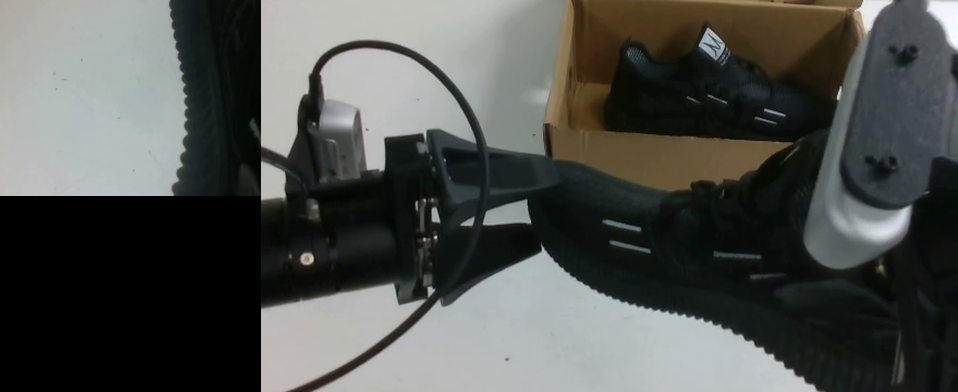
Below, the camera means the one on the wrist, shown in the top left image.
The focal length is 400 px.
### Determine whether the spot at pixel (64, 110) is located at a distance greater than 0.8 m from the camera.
nope

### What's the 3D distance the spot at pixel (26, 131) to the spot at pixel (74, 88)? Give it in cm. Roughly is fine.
7 cm

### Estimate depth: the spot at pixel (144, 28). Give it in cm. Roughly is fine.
44 cm

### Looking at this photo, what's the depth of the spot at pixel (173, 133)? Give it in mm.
419 mm

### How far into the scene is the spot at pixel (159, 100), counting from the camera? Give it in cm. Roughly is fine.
43 cm

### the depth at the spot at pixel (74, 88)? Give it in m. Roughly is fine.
0.41 m

